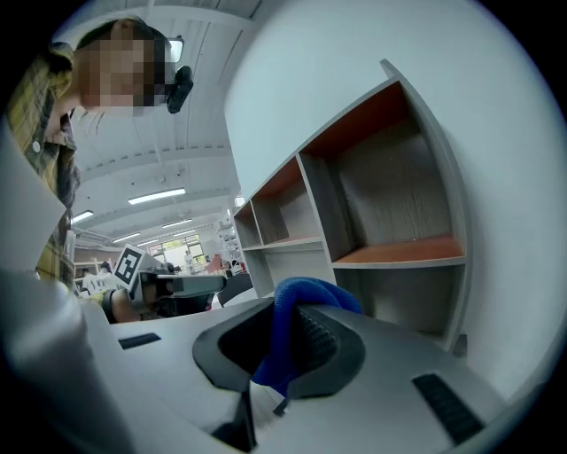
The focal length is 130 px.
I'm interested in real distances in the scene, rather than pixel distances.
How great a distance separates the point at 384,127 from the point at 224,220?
15.062 ft

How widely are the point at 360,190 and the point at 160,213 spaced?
16.128 feet

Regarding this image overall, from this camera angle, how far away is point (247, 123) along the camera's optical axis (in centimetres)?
70.4

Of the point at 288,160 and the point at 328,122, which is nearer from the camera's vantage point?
the point at 328,122

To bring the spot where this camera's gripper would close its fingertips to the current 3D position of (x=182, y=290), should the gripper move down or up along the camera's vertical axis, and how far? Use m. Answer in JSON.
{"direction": "down", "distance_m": 0.033}

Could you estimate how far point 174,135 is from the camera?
146.2 cm

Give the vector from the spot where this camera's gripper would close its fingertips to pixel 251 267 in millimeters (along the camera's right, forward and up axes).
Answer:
(-200, 701, -192)

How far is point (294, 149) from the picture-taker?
1.551 feet

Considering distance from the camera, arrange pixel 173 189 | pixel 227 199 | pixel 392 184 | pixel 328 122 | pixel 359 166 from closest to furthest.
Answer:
pixel 328 122 < pixel 392 184 < pixel 359 166 < pixel 173 189 < pixel 227 199

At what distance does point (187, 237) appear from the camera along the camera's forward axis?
3.837 m

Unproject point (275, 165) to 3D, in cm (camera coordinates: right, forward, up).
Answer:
(-4.2, 58.6, 29.1)

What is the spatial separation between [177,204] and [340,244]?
14.242 feet

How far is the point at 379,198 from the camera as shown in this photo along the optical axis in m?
0.287

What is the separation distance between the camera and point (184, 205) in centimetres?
344.9

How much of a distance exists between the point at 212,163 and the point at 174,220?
2.555m

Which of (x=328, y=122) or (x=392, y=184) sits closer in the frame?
(x=328, y=122)

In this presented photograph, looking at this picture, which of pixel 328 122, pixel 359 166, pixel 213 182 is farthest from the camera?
pixel 213 182

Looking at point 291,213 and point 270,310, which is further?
point 291,213

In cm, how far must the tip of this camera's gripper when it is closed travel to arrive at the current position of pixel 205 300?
16.3

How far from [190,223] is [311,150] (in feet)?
15.796

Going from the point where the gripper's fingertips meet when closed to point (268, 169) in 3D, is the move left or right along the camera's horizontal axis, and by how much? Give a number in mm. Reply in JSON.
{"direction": "left", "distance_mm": 69}

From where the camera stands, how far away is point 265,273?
0.854 meters

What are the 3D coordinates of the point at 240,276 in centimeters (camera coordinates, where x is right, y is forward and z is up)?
(-43.0, 124.5, -47.4)

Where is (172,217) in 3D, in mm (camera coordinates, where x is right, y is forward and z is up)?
(-3618, 3592, 339)

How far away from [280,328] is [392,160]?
1.231 feet

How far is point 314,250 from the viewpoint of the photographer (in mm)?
500

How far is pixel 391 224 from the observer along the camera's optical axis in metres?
0.278
